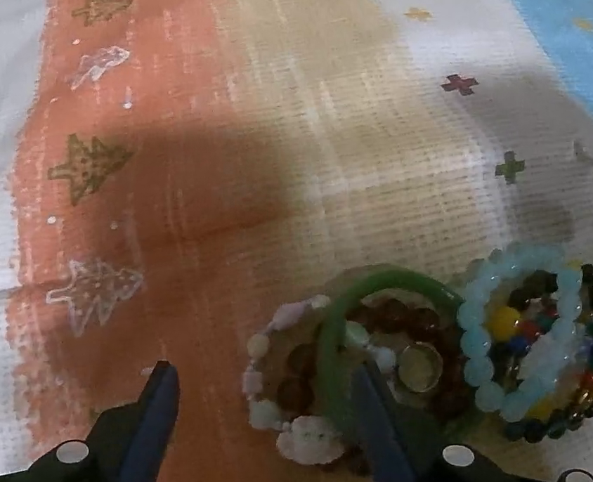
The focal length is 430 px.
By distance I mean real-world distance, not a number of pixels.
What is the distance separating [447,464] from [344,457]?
85mm

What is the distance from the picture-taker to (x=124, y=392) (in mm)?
151

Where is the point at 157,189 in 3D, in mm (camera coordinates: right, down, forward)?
(-62, -24, 188)

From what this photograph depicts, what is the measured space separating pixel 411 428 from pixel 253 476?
85mm

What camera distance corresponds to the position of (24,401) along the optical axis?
14.6 cm

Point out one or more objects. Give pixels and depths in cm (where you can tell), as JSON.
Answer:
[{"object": "striped cloth", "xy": [258, 85], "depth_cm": 21.1}, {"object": "green bangle", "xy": [388, 279]}]

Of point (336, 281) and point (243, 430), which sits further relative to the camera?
point (336, 281)

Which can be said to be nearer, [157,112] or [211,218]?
[211,218]

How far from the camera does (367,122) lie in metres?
0.20

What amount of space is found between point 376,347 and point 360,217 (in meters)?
0.06

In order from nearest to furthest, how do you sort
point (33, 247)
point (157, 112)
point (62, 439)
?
point (62, 439) → point (33, 247) → point (157, 112)

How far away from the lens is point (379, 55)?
22.0 cm

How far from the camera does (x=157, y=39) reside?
22.6cm

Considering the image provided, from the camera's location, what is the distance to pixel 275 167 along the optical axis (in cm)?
19.2

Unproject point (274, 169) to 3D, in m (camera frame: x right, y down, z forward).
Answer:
(-0.010, -0.032, 0.191)

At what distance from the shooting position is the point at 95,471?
0.204 feet

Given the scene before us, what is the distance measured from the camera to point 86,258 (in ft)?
0.57

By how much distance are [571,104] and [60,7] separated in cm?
34.4
